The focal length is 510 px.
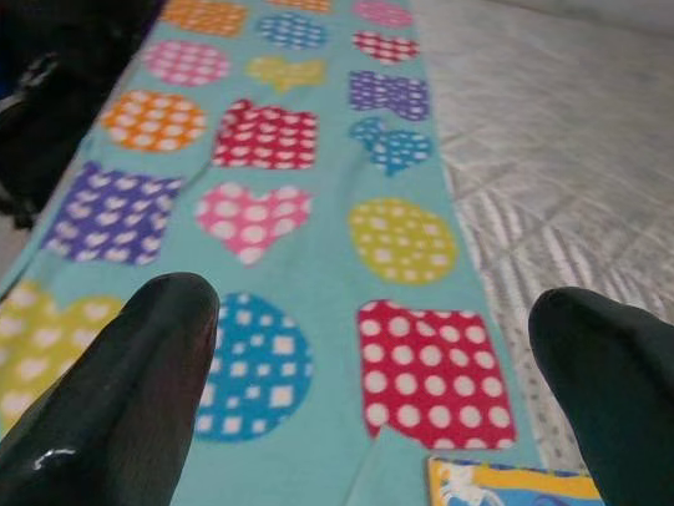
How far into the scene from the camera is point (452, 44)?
41.86 inches

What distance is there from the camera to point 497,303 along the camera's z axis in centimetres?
55.7

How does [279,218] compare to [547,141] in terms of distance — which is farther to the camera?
[547,141]

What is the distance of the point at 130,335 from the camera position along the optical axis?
0.244ft

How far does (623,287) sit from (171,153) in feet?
1.911

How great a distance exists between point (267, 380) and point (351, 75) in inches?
23.68

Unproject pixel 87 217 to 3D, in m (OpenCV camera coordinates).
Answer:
(-0.261, -0.037, 0.532)

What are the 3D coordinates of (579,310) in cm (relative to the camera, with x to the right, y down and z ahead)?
(4.3, 1.0, 8.8)

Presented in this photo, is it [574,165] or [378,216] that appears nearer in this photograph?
[378,216]

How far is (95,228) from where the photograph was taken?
1.723 feet

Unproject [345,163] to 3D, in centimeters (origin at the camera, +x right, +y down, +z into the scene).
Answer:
(1.2, -11.8, 67.8)

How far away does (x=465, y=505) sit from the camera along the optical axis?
1.247 ft

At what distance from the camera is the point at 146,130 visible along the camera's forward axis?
0.655m

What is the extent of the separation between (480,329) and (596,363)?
457mm

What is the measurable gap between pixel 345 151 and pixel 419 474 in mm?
440

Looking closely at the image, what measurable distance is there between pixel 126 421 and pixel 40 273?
47.8 centimetres

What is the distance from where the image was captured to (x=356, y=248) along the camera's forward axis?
0.568 meters

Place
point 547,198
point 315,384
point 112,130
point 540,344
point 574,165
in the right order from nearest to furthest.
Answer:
1. point 540,344
2. point 315,384
3. point 112,130
4. point 547,198
5. point 574,165

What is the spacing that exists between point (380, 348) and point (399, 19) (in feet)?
2.784

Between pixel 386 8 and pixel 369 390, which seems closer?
pixel 369 390

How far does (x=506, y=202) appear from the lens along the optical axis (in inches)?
27.38

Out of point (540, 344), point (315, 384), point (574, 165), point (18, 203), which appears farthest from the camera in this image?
point (18, 203)

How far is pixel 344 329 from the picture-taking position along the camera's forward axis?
1.598ft
